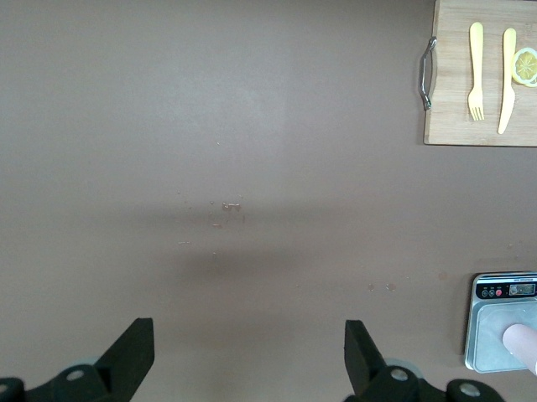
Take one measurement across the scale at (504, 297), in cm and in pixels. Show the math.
True span ~ 19.8 cm
Edges: (500, 273), (500, 371)
Apparent span = 371 - 273 = 98 px
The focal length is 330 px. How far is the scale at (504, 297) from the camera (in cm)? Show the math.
Distance = focal length * true span / apparent span = 330 * 19.8 / 98 = 66.7 cm
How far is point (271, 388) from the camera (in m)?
0.63
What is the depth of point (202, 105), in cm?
52.8
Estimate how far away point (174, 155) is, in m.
0.54
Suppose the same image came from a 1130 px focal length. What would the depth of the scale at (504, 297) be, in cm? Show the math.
Distance = focal length * true span / apparent span = 1130 * 19.8 / 98 = 228.3 cm
